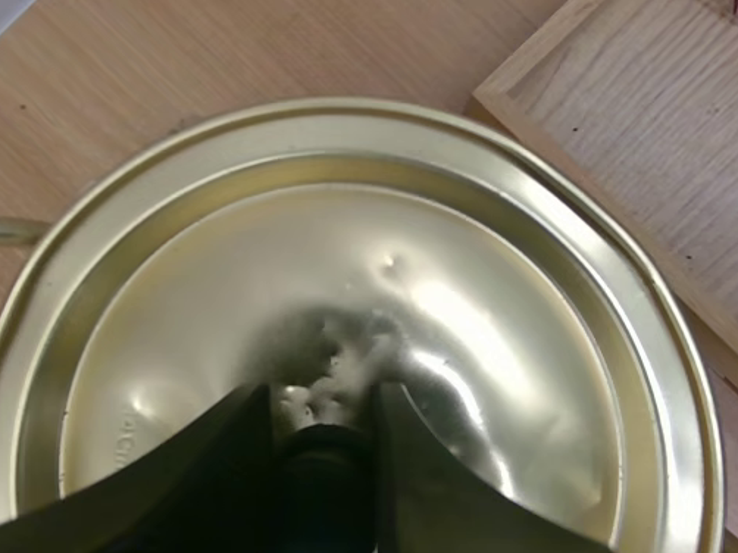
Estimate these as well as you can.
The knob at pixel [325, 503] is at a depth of 11.4 cm.
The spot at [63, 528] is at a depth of 7.0 cm.
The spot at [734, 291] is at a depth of 18.9 cm.
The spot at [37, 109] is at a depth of 21.3 cm.
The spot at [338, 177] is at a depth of 13.7 cm.
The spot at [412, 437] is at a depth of 10.4 cm.
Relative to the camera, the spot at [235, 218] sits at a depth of 14.0 cm.
